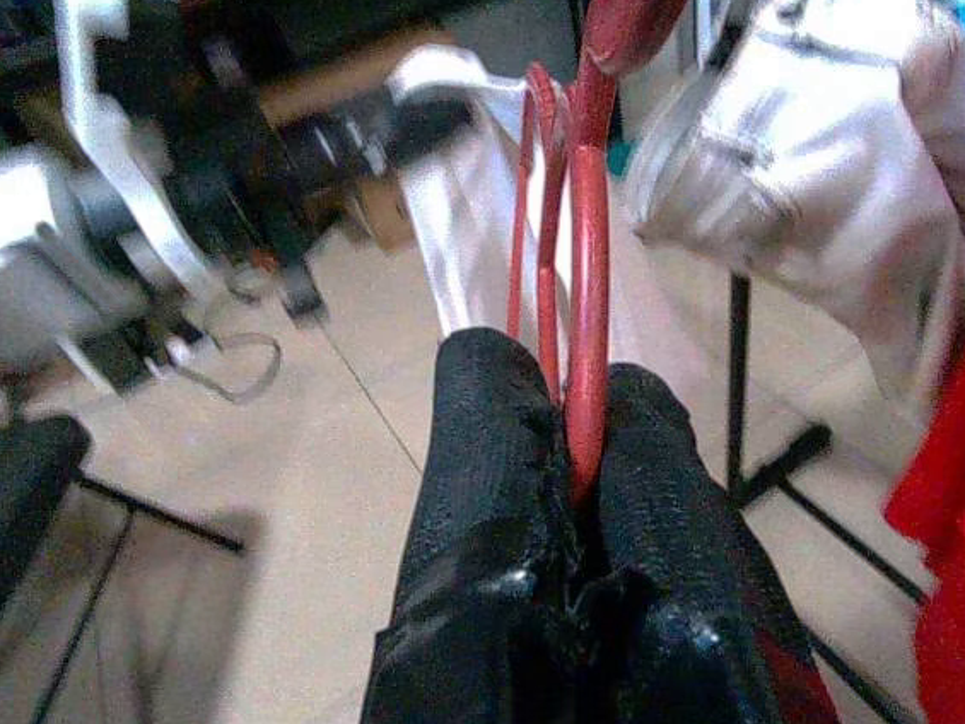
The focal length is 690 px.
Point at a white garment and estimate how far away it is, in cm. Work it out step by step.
Position in the image: (834, 173)
Edge pixels: (778, 283), (952, 18)
Size in pixels = √((952 - 778)² + (283 - 18)²) = 317 px
Actual size ≈ 20.7 cm
Distance from the camera = focal length · actual size / size in pixels = 690 · 20.7 / 317 = 45.1 cm
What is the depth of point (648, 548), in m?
0.06
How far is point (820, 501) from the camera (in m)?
0.98
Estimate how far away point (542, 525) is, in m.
0.06
